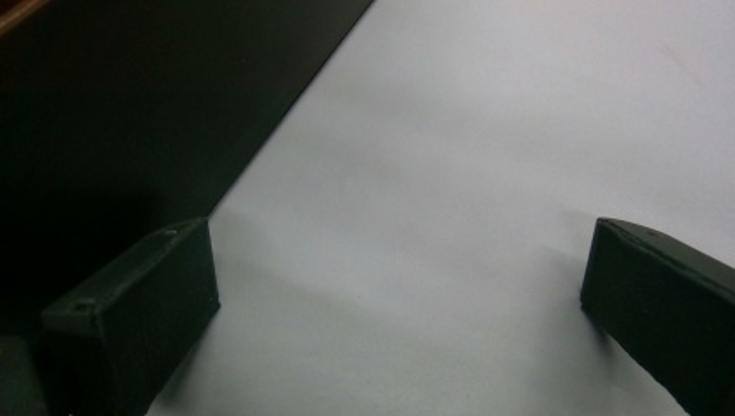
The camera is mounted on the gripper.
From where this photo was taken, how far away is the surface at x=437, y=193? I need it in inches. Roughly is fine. ~4 in
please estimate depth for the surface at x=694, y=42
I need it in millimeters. ~127 mm
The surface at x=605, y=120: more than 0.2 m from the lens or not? No
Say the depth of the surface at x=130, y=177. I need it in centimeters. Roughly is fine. ~7 cm
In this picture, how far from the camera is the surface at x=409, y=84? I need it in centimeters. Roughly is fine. ~12 cm
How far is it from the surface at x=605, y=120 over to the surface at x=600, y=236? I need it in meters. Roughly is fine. ~0.06 m
